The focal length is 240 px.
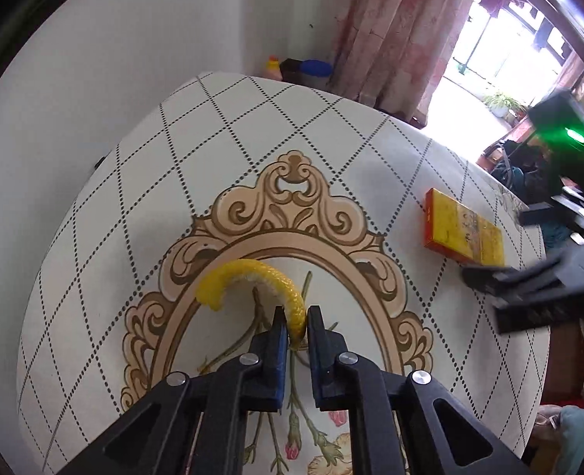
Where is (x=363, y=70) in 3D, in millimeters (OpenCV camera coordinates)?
(280, -670, 747)

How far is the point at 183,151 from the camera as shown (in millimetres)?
184

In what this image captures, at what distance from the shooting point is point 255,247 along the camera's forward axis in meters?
0.154

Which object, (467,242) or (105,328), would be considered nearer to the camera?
(105,328)

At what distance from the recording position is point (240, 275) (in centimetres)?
11.3

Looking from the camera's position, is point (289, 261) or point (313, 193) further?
point (313, 193)

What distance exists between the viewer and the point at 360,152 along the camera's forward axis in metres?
0.202

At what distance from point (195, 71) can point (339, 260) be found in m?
0.589

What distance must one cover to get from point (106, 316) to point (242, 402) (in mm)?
132

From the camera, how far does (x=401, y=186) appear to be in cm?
19.2

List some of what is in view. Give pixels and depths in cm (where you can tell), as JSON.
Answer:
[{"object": "box", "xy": [464, 232], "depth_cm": 17.5}, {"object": "patterned tablecloth", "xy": [201, 150], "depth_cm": 18.5}, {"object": "blue-lidded jar", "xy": [313, 67], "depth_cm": 79.5}, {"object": "pink curtain", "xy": [395, 46]}, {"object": "curved yellow peel", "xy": [250, 266], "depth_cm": 11.2}]

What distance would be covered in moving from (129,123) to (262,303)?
1.476ft

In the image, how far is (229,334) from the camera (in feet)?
0.424

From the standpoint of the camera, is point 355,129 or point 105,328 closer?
point 105,328

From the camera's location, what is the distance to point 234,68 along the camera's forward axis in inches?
23.72

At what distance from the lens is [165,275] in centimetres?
13.9

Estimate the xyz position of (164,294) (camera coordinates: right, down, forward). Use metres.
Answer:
(-0.082, 0.036, 0.134)

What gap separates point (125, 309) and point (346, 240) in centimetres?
16.1
